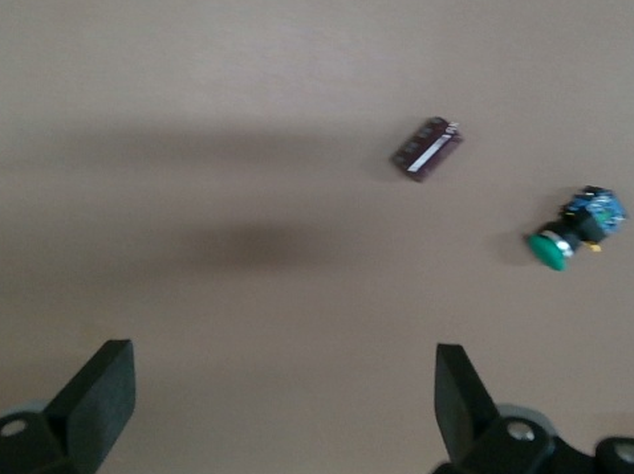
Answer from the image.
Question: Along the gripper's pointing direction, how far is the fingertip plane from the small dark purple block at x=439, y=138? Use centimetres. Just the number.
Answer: 25.8

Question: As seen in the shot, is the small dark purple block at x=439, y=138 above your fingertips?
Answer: yes

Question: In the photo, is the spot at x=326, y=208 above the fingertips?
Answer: yes

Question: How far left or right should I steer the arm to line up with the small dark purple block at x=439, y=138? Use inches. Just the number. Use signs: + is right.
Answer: 4.2

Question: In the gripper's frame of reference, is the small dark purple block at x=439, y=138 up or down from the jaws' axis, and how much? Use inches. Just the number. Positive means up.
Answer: 2.1

